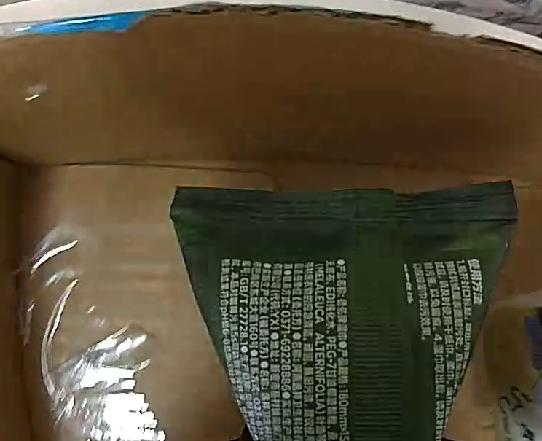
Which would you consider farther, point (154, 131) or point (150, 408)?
point (150, 408)

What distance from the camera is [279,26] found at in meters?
0.091

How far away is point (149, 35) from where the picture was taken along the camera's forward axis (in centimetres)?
9.1

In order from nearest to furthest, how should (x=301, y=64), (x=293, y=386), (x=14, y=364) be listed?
(x=293, y=386), (x=301, y=64), (x=14, y=364)

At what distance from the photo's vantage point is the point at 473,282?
8.5 cm

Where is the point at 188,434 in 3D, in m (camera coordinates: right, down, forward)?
(-0.039, 0.093, 0.181)

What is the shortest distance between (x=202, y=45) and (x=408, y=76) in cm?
5.3

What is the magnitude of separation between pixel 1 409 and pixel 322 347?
0.151 metres

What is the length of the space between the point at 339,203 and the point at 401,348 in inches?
1.39

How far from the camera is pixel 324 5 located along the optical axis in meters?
0.087

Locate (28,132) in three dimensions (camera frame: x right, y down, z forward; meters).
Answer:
(-0.084, -0.033, 0.137)

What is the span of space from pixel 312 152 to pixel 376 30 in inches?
3.37

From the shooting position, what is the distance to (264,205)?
0.332 ft

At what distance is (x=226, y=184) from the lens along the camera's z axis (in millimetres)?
189

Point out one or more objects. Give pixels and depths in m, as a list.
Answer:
- dark green packet (346, 332): 0.084 m

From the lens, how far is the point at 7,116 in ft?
0.397

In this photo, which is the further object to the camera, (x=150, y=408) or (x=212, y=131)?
(x=150, y=408)

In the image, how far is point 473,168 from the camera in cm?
18.4
